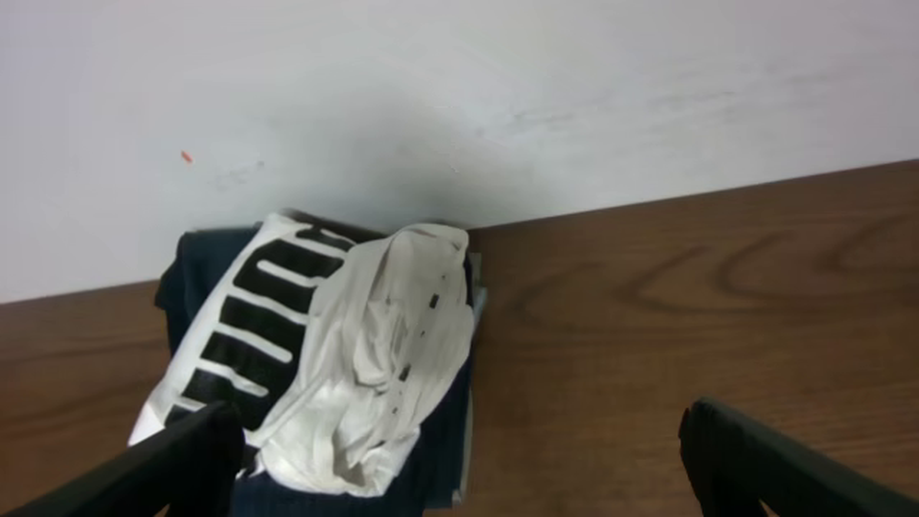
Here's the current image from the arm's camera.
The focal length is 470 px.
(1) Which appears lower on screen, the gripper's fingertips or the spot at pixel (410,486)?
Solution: The spot at pixel (410,486).
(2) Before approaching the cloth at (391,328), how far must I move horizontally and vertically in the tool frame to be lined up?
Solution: Left by 5.1 centimetres and down by 12.1 centimetres.
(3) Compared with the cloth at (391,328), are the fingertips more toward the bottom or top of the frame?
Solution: Bottom.
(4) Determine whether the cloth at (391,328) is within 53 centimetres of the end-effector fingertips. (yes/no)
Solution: Yes.
